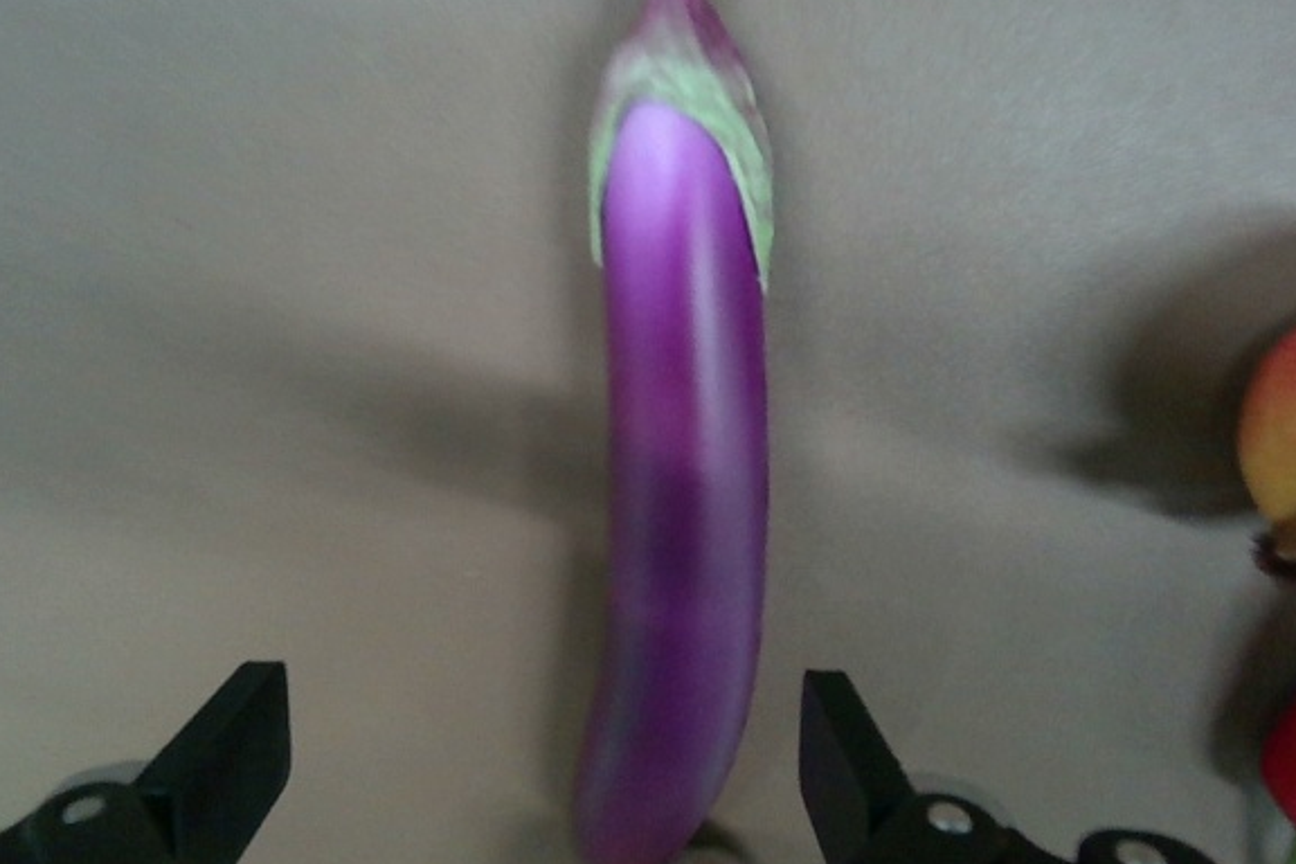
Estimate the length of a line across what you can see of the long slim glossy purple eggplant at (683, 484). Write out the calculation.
Actual span ≈ 3.4 cm
Edge pixels: (614, 482), (767, 487)
Apparent span = √((767 - 614)² + (487 - 482)²) = 153 px
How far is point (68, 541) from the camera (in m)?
0.24
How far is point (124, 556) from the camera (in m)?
0.25
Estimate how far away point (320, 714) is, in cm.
26.0
